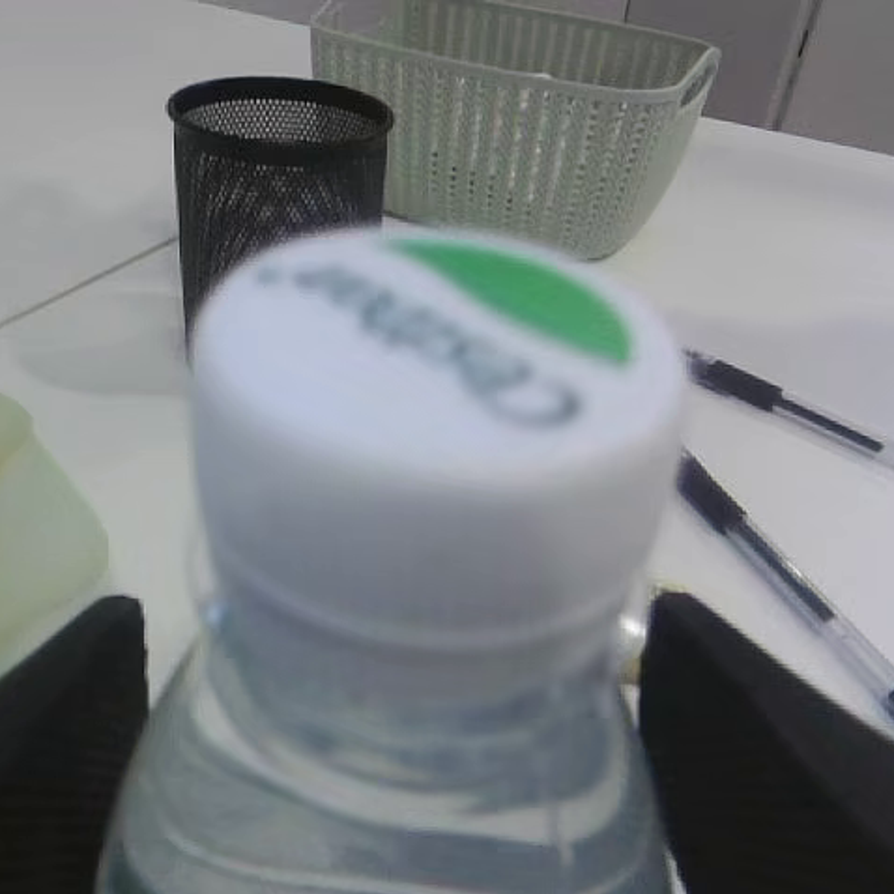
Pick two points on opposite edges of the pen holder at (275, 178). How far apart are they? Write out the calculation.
Physical size ≈ 7.6 cm
Opposite edges: (179, 213), (382, 196)
Size in pixels = √((382 − 179)² + (213 − 196)²) = 204 px
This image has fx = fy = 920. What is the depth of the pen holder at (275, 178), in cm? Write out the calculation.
Depth = focal length × physical size / size in pixels = 920 × 7.6 / 204 = 34.3 cm
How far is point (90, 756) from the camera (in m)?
0.100
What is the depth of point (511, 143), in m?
0.468
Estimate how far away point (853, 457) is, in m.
0.372
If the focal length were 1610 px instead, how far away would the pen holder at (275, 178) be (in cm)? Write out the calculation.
Depth = focal length × physical size / size in pixels = 1610 × 7.6 / 204 = 60.0 cm
